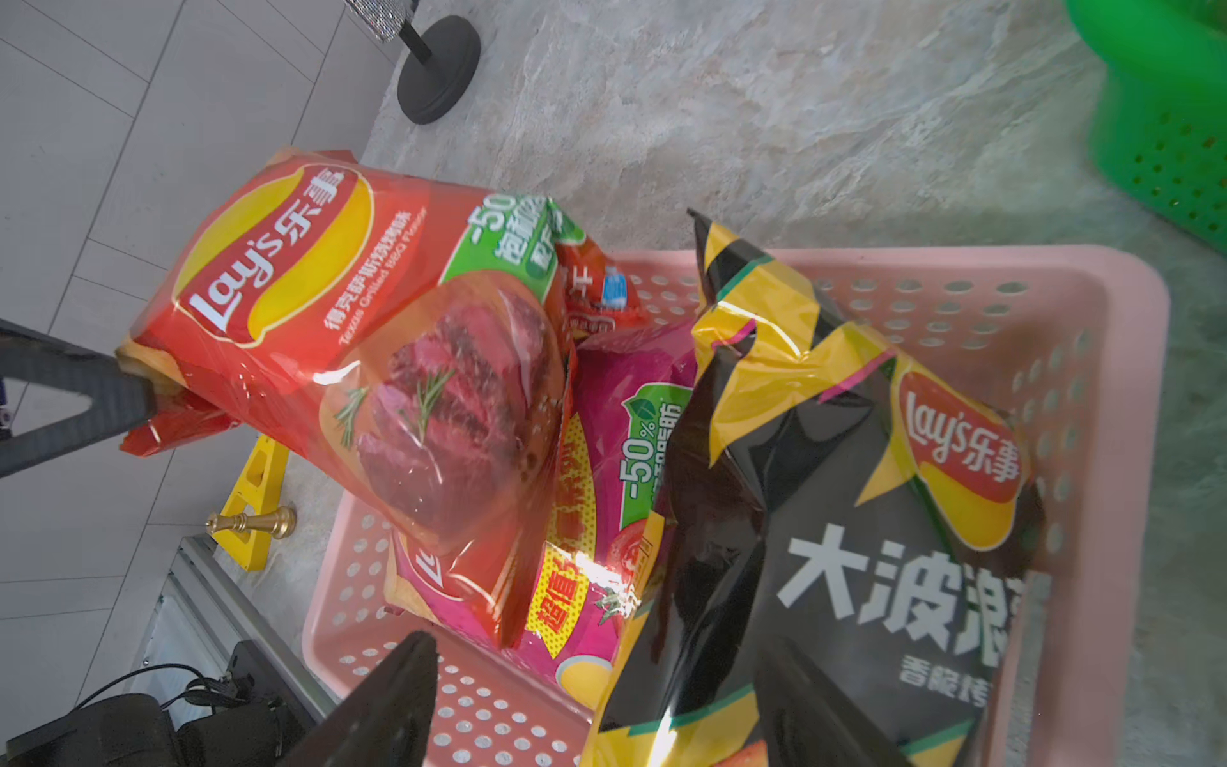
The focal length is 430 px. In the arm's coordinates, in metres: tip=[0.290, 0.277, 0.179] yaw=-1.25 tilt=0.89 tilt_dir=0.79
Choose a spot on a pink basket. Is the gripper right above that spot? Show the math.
Pink basket: pixel (1037, 326)
Going straight down, the gripper lands at: (662, 624)
Error right in the image ≈ 0.121 m
Error up in the image ≈ 0.092 m
Image right, in the arm's axes = (cos(yaw), sin(yaw)) = (cos(-1.25), sin(-1.25)) = (0.315, -0.949)
Image up, in the arm's axes = (-sin(yaw), cos(yaw)) = (0.949, 0.315)
Move = error right × image right + error up × image up = 0.121 × (0.315, -0.949) + 0.092 × (0.949, 0.315) = (0.125, -0.086) m
Target = tip + move = (0.290, 0.277) + (0.125, -0.086) = (0.415, 0.191) m
Length of the move = √(0.125² + (-0.086)²) = 0.152 m
Lined up (within 0.02 m)? 0.152 ≥ 0.02, so no
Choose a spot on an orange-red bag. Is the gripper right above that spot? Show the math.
Orange-red bag: pixel (368, 310)
Going straight down, the gripper lands at: (662, 624)
Error right in the image ≈ -0.072 m
Error up in the image ≈ 0.086 m
Image right, in the arm's axes = (cos(yaw), sin(yaw)) = (cos(-1.25), sin(-1.25)) = (0.315, -0.949)
Image up, in the arm's axes = (-sin(yaw), cos(yaw)) = (0.949, 0.315)
Move = error right × image right + error up × image up = -0.072 × (0.315, -0.949) + 0.086 × (0.949, 0.315) = (0.059, 0.095) m
Target = tip + move = (0.290, 0.277) + (0.059, 0.095) = (0.349, 0.372) m
Length of the move = √(0.059² + 0.095²) = 0.112 m
Lined up (within 0.02 m)? 0.112 ≥ 0.02, so no
